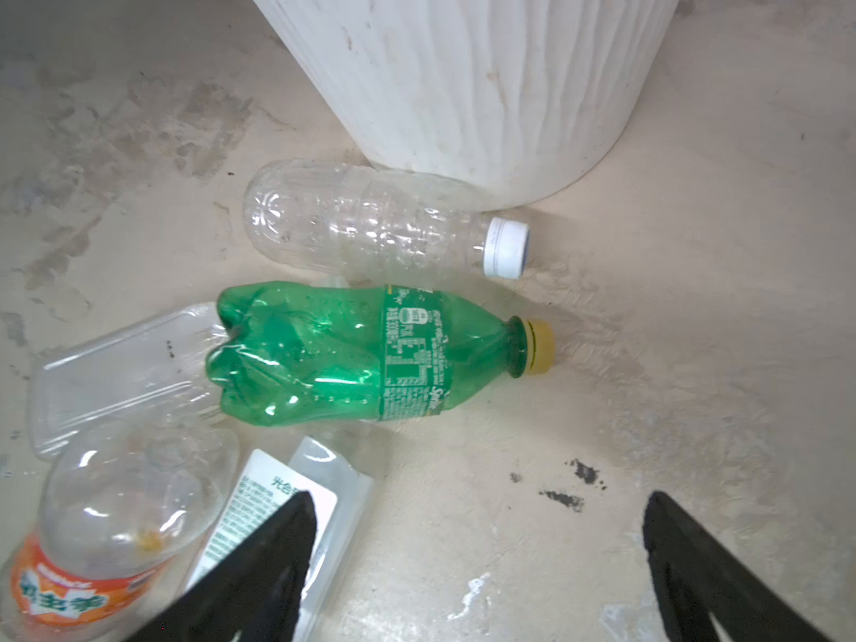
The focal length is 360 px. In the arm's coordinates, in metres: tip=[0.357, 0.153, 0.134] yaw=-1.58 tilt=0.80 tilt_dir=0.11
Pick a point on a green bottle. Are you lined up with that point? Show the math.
Green bottle: pixel (327, 353)
Going straight down, the gripper lands at: (503, 483)
Error right in the image ≈ -0.070 m
Error up in the image ≈ 0.054 m
Image right, in the arm's axes = (cos(yaw), sin(yaw)) = (cos(-1.58), sin(-1.58)) = (-0.009, -1.000)
Image up, in the arm's axes = (-sin(yaw), cos(yaw)) = (1.000, -0.009)
Move = error right × image right + error up × image up = -0.070 × (-0.009, -1.000) + 0.054 × (1.000, -0.009) = (0.055, 0.070) m
Goal = tip + move = (0.357, 0.153) + (0.055, 0.070) = (0.412, 0.223) m
Distance to move = √(0.055² + 0.070²) = 0.089 m
Lined up (within 0.02 m)? 0.089 ≥ 0.02, so no
